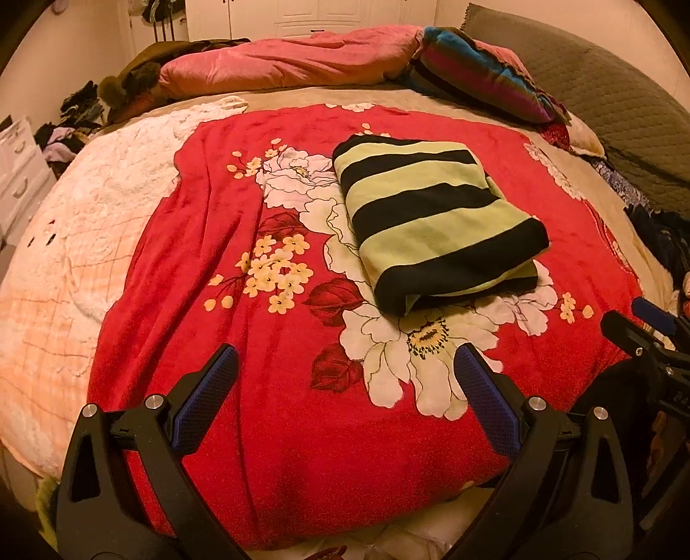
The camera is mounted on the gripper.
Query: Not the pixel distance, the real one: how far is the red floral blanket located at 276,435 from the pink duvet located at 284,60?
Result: Looks like 91.1 centimeters.
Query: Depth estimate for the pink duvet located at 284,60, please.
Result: That's 60.8 centimeters.
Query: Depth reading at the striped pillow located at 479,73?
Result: About 55.2 centimeters.
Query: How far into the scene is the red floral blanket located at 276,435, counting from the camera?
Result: It's about 17.4 centimeters away.
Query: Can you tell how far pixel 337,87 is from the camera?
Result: About 68.5 centimeters from the camera.
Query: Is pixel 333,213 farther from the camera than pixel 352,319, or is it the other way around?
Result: I think pixel 333,213.
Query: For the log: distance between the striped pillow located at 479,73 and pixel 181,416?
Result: Best guess: 93.7 centimeters.
